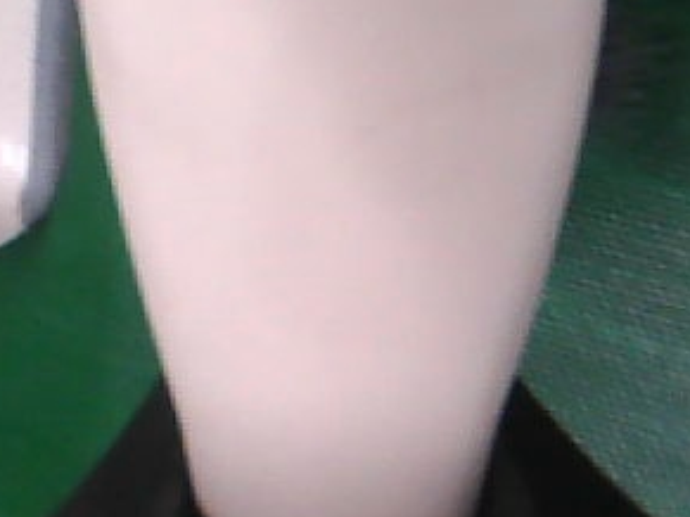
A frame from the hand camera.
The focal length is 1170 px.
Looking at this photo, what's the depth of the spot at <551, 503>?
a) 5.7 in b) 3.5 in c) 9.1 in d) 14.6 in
b)
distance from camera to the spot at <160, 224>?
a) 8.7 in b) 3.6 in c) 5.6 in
b)
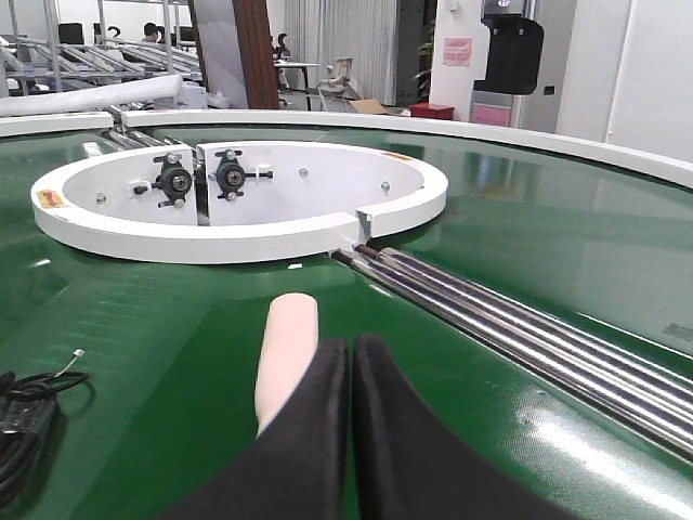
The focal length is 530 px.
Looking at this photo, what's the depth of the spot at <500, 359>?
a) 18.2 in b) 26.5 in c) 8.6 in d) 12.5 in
a)
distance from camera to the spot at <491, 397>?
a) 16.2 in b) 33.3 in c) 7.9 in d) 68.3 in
a)
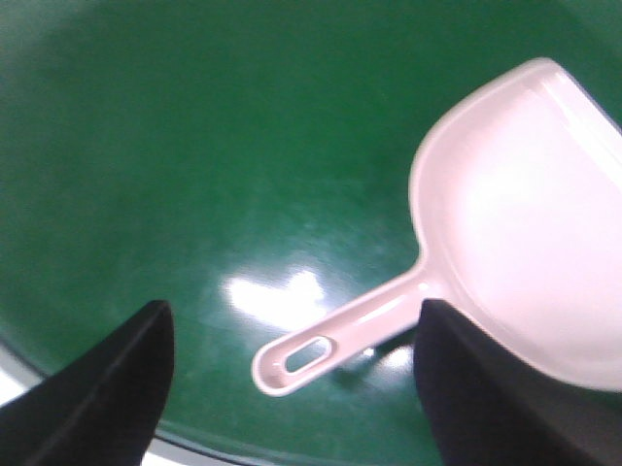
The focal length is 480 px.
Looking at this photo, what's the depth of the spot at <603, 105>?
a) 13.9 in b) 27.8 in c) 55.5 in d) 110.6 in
a)
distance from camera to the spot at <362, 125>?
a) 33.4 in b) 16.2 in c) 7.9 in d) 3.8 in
b)
